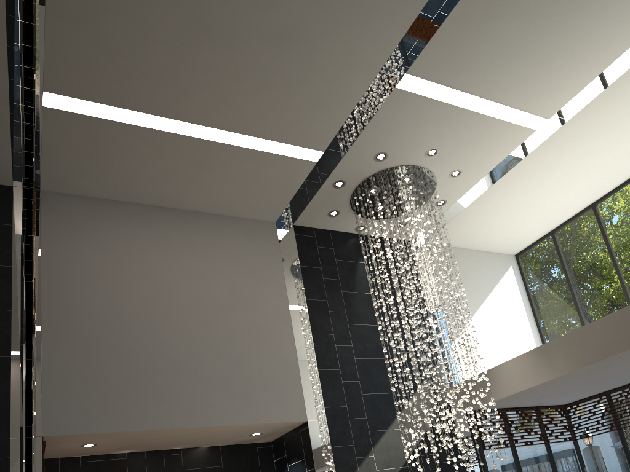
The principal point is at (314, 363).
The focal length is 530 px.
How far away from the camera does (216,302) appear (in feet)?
23.6

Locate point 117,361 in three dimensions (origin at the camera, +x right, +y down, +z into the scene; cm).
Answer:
(-235, -3, 633)

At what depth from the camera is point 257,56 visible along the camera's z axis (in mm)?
5303

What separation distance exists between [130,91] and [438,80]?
132 inches

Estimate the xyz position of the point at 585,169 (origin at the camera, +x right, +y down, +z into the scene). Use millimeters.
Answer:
(4157, -2976, 8155)

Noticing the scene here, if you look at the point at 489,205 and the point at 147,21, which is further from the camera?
the point at 489,205

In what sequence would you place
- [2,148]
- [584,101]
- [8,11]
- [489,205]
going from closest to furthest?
1. [8,11]
2. [2,148]
3. [584,101]
4. [489,205]

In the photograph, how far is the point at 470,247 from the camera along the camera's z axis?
9.99m

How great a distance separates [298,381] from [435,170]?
3583 millimetres

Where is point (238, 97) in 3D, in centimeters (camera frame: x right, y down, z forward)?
(-83, -289, 575)

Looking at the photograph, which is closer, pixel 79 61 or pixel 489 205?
pixel 79 61

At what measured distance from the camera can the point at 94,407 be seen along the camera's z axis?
603cm

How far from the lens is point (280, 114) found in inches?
239

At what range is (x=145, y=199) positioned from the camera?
7.13 metres

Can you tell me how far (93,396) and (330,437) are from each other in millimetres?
3072

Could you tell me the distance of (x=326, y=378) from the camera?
758cm

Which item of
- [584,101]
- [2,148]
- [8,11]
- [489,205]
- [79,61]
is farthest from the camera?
[489,205]

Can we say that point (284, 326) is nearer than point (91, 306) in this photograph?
No

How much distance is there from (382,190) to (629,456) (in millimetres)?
5831

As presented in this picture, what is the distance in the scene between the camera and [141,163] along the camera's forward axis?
21.2ft

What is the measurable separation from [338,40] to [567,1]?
7.58 feet

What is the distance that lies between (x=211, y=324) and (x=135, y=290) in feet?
3.42

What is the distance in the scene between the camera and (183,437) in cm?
690
